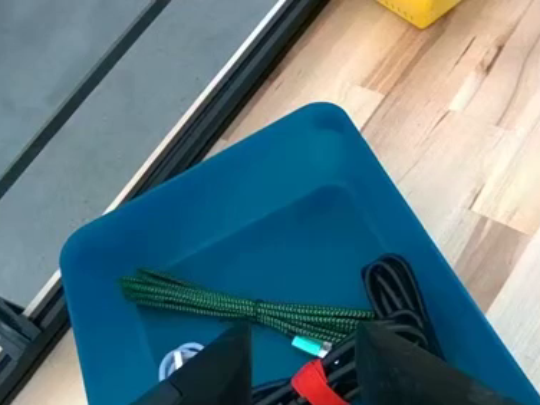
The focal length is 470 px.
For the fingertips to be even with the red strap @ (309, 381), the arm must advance 4 inches.
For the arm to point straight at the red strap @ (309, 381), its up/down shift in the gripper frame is 3 inches down.
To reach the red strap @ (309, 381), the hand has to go right.
